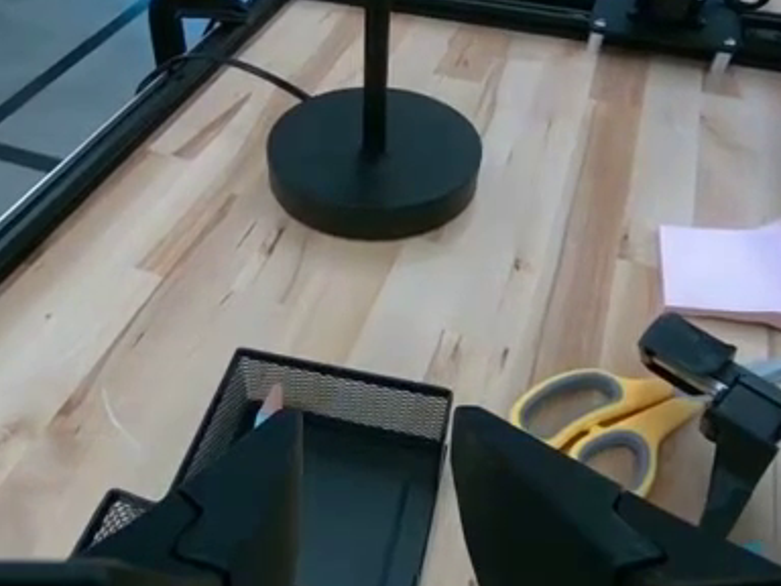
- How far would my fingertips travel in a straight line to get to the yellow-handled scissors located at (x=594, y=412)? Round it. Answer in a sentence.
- The gap between the jaw tips and the yellow-handled scissors located at (x=594, y=412) is about 26 centimetres.
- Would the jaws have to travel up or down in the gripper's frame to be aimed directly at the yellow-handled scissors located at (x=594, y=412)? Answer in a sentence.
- For pointing at the yellow-handled scissors located at (x=594, y=412), the required vertical shift in the end effector's frame is down.
